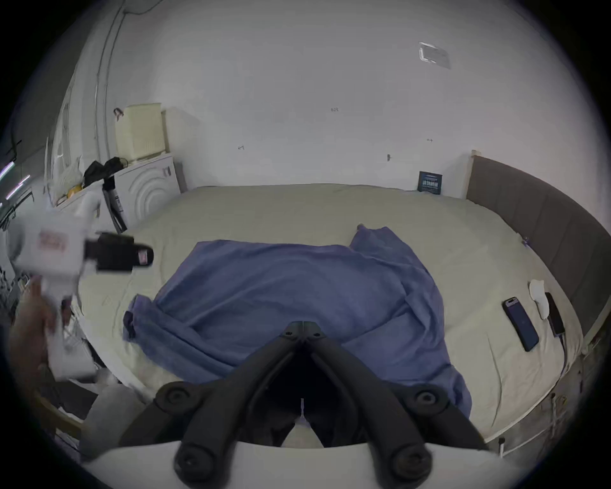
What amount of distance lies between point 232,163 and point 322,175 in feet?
2.13

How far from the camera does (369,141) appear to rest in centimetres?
92.8

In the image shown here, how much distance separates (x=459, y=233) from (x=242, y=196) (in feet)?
3.26

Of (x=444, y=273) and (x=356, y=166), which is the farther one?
(x=356, y=166)

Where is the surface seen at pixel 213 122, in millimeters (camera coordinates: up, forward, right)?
(880, 997, -660)

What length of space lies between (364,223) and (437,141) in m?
0.89

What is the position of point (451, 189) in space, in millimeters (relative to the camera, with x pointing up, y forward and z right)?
(381, 943, 1000)

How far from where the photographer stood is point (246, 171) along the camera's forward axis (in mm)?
1169

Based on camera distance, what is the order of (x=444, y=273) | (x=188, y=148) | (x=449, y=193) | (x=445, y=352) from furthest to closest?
1. (x=188, y=148)
2. (x=449, y=193)
3. (x=444, y=273)
4. (x=445, y=352)

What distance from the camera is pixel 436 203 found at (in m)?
0.74

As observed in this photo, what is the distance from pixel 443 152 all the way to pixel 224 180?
5.096ft

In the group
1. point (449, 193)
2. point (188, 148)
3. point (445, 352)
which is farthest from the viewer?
point (188, 148)

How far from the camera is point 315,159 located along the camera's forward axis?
3.449 feet

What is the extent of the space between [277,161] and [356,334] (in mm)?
1121

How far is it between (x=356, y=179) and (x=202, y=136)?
1175 millimetres

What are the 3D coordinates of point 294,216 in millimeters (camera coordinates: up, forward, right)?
(101, 638, -38)

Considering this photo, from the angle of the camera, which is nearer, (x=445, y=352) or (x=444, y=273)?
(x=445, y=352)

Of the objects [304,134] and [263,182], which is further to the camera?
[263,182]

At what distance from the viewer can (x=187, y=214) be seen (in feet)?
2.42

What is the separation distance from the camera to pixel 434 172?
36.33 inches

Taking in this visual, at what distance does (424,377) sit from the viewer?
16.5cm

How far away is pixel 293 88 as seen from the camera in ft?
2.70

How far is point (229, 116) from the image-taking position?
3.157 feet
